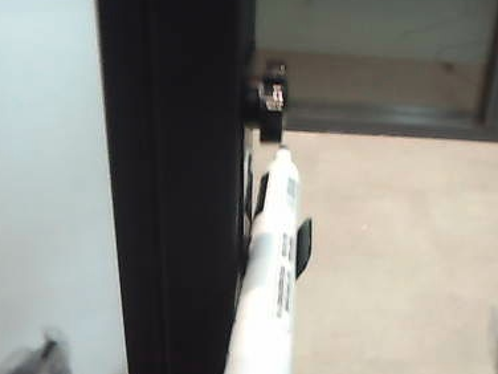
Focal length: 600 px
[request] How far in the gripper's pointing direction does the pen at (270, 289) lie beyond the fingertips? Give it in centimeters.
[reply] Approx. 4.7 centimeters.
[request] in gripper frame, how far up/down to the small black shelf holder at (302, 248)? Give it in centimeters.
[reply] Shift 5.2 centimeters down.
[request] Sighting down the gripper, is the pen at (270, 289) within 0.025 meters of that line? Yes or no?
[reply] no
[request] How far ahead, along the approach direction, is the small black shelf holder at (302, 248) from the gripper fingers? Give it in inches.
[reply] I'd say 3.0 inches.
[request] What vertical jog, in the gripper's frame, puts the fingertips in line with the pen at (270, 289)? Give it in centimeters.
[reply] Move the gripper 3.8 centimeters down.
